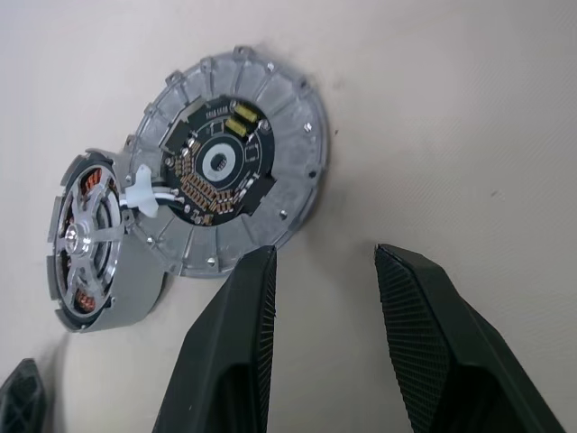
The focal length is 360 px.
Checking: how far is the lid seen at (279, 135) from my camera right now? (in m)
0.124

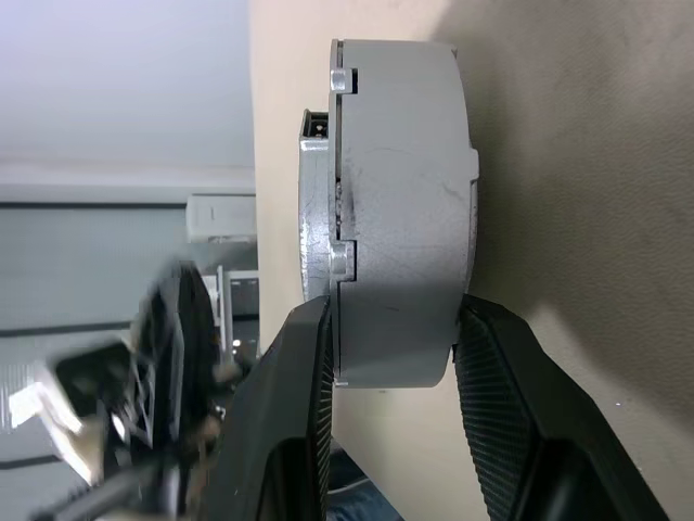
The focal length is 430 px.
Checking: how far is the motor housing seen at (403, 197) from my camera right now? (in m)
0.082

